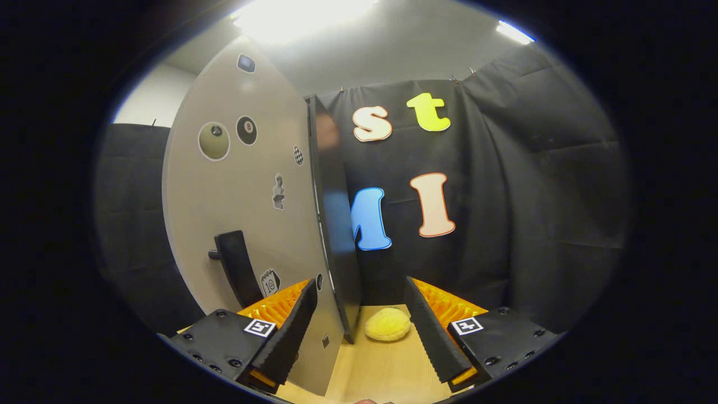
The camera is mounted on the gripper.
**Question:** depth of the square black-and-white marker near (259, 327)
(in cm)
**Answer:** Approx. 6.2 centimeters.

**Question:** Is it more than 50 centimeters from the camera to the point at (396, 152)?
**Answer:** Yes.

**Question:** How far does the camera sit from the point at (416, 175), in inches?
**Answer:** Approx. 30.5 inches.

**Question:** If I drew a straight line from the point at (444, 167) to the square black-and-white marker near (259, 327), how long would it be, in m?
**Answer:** Approx. 0.847 meters.

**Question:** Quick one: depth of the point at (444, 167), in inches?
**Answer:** Approx. 29.4 inches.

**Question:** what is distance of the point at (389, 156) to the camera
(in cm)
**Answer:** Approx. 79.5 centimeters.

